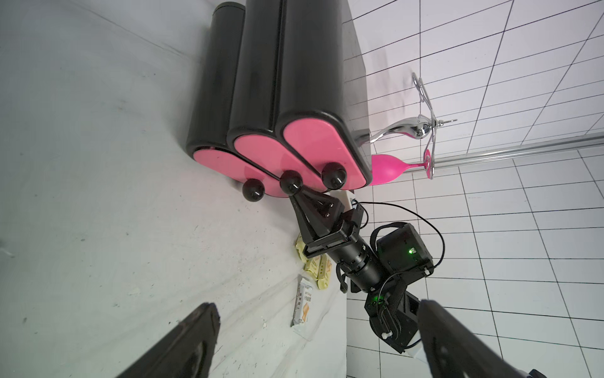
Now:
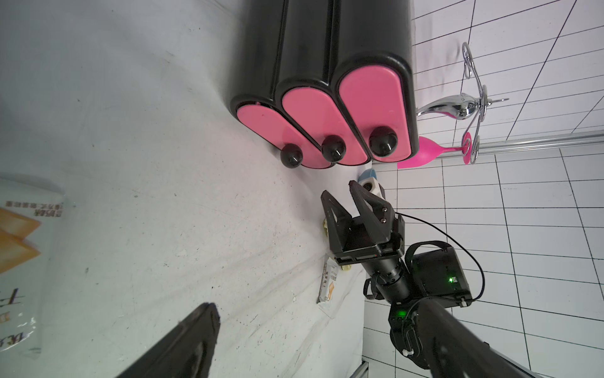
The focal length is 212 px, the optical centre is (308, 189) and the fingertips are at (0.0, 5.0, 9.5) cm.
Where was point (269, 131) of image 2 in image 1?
[230, 169]
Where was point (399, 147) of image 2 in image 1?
[350, 178]
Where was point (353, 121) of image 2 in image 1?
[304, 159]
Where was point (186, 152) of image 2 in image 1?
[139, 192]
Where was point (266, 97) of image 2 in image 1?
[219, 142]
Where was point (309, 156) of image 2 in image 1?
[271, 188]
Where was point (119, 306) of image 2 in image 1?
[61, 353]
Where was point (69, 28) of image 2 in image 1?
[10, 86]
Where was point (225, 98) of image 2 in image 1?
[181, 140]
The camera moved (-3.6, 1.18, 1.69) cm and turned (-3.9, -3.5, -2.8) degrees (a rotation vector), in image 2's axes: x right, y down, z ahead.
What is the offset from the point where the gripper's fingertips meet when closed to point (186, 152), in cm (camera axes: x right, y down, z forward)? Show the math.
Same point in image 1: (139, 192)
Lens distortion: small
Without the rotation = (139, 192) rotated by (3.9, 3.5, 2.8) degrees = (159, 170)
Shift in x = 159 - 186 = -27 px
Pixels from centre = 159 - 308 = -149 px
Depth = (focal length · move right - pixels from centre · move ahead) / shift = (212 · (-3.6) - (-149) · 1.69) / (-27) = (-763.2 - (-251.81)) / (-27) = -511.39 / (-27) = 18.9 cm
Right of the camera ≈ -11.0 cm
Down from the camera ≈ -3.1 cm
From the fingertips = (right, down, depth) - fingertips = (-11.0, -3.1, 18.9) - (0.0, 5.0, 9.5) = (-11.0, -8.1, 9.4) cm
Would the fingertips close on that exact spot? no
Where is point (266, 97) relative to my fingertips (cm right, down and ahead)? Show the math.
Same point in image 1: (219, 142)
Lens distortion: small
Without the rotation = (219, 142) rotated by (3.9, 3.5, 2.8) degrees = (235, 124)
Shift in x = 235 - 266 = -31 px
Pixels from centre = 235 - 308 = -73 px
Depth = (focal length · move right - pixels from centre · move ahead) / shift = (212 · (-3.6) - (-73) · 1.69) / (-31) = (-763.2 - (-123.37)) / (-31) = -639.83 / (-31) = 20.6 cm
Right of the camera ≈ -4.2 cm
Down from the camera ≈ -8.4 cm
From the fingertips = (right, down, depth) - fingertips = (-4.2, -8.4, 20.6) - (0.0, 5.0, 9.5) = (-4.2, -13.4, 11.1) cm
Would the fingertips close on that exact spot? no
